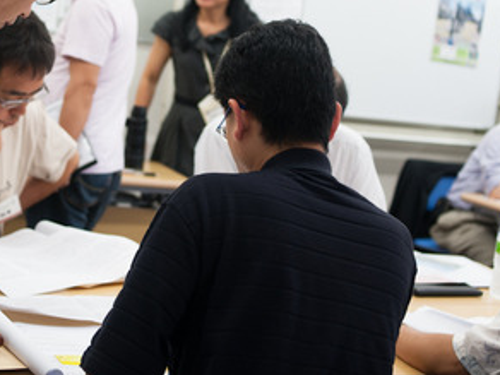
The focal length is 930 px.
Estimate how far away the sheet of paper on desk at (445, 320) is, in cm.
212.9
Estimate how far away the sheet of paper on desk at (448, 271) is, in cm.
267.0
